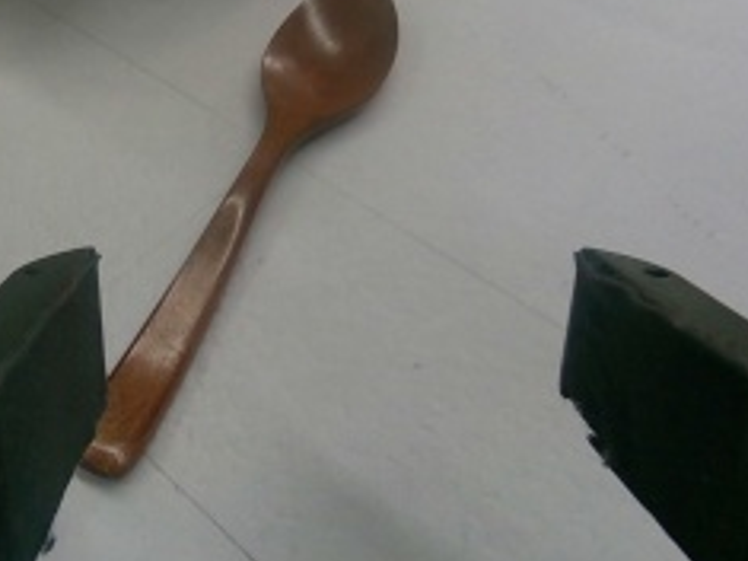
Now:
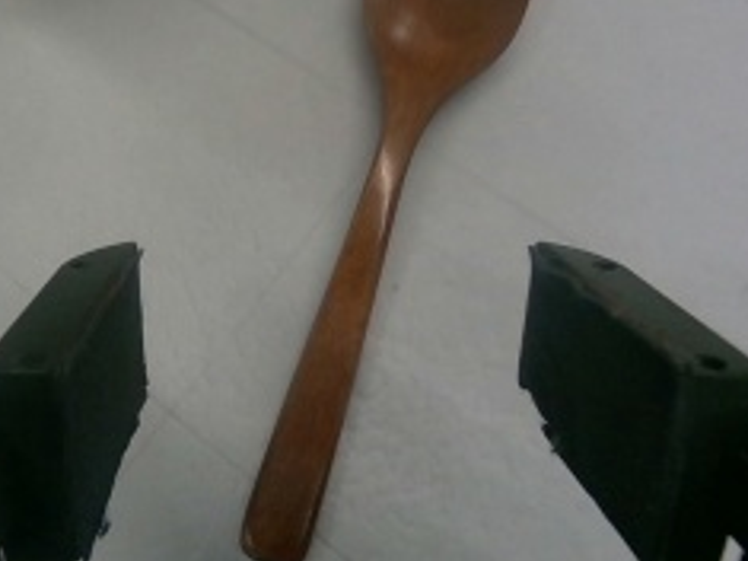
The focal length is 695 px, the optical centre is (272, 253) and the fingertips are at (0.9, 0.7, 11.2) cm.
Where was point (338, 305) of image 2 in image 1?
[196, 267]
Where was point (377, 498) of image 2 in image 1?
[215, 431]
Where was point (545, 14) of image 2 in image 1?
[405, 91]
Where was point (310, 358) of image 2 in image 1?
[169, 299]
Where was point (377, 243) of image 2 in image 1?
[238, 221]
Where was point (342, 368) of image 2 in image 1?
[196, 318]
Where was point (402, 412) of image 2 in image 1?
[251, 359]
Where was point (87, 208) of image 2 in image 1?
[10, 189]
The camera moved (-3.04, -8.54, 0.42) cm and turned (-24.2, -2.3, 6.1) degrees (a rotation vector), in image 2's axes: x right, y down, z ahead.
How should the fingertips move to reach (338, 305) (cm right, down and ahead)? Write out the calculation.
Same point in image 1: (196, 267)
Lens distortion: small
With the camera's turn undone = (196, 267) rotated by (24.2, 2.3, -6.1) degrees = (205, -34)
Shift in y = -34 - 305 = -339 px
Pixels from centre = -34 - 253 = -287 px
Depth = (focal length * move down - pixels from centre * move ahead) / shift = (695 * (-8.54) - (-287) * 0.42) / (-339) = (-5935.3 - (-120.54)) / (-339) = -5814.76 / (-339) = 17.2 cm
Right of the camera = (x - centre x) * depth / focal length = (338 - 272) * 17.2 / 695 = 1.6 cm
Down from the camera = (y - centre y) * depth / focal length = (305 - 253) * 17.2 / 695 = 1.3 cm
From the fingertips = (right, down, depth) - fingertips = (1.6, 1.3, 17.2) - (0.9, 0.7, 11.2) = (0.7, 0.6, 6.0) cm
Between the fingers? no
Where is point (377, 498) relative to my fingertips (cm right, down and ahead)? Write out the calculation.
Same point in image 1: (215, 431)
Lens distortion: small
With the camera's turn undone = (215, 431) rotated by (24.2, 2.3, -6.1) degrees = (247, 136)
Shift in y = 136 - 498 = -362 px
Pixels from centre = 136 - 253 = -117 px
Depth = (focal length * move down - pixels from centre * move ahead) / shift = (695 * (-8.54) - (-117) * 0.42) / (-362) = (-5935.3 - (-49.14)) / (-362) = -5886.16 / (-362) = 16.3 cm
Right of the camera = (x - centre x) * depth / focal length = (377 - 272) * 16.3 / 695 = 2.5 cm
Down from the camera = (y - centre y) * depth / focal length = (498 - 253) * 16.3 / 695 = 5.7 cm
From the fingertips = (right, down, depth) - fingertips = (2.5, 5.7, 16.3) - (0.9, 0.7, 11.2) = (1.6, 5.0, 5.1) cm
Between the fingers? no
